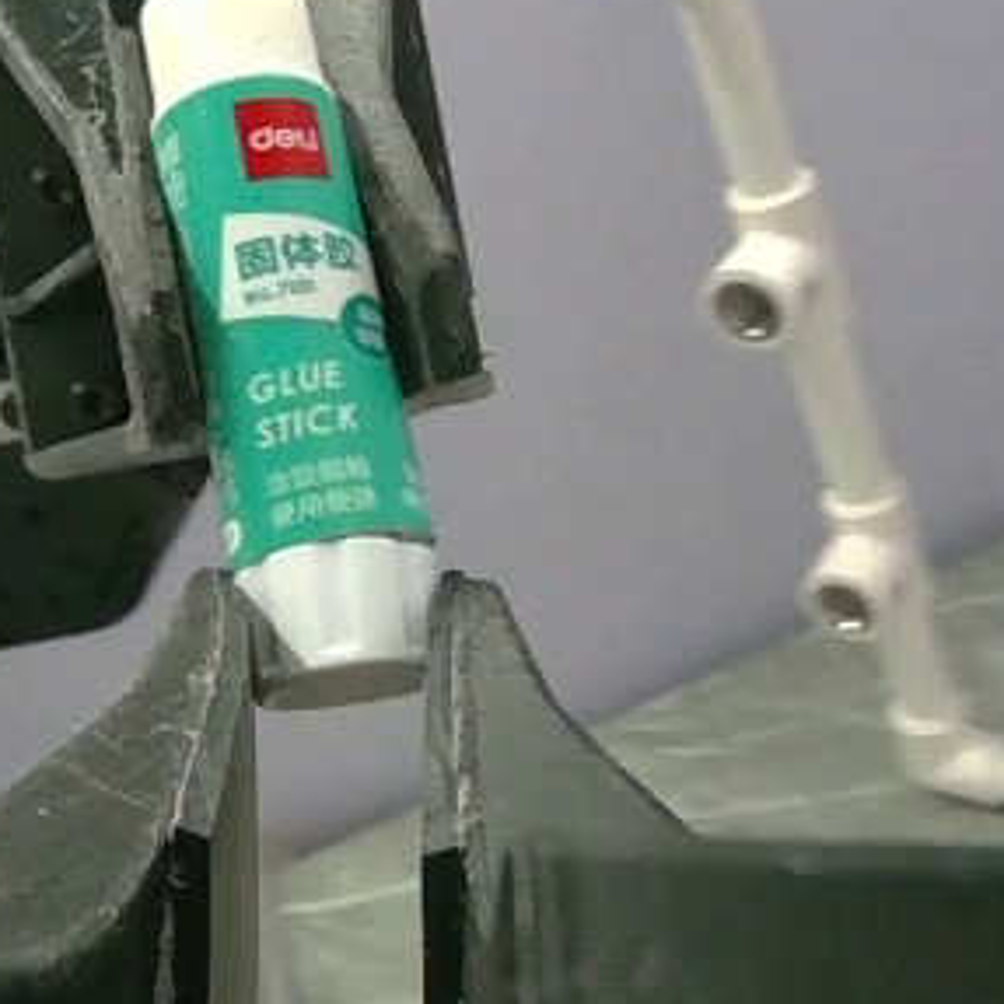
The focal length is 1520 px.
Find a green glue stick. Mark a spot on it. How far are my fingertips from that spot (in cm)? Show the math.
Where the fingertips would meet: pixel (371, 611), depth ≈ 14.9 cm
Green glue stick: pixel (323, 515), depth ≈ 13.6 cm
Ahead = object depth − fingertip depth = 13.6 − 14.9 = -1.3 cm
Right of the fingertips ≈ -0.4 cm
Down from the fingertips ≈ -1.0 cm
Straight-line distance = √(ahead² + right² + down²) = √((-1.3)² + (-0.4)² + (-1.0)²) = 1.7 cm
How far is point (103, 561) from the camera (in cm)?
33.3
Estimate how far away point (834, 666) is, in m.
0.828
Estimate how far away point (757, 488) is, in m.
0.838
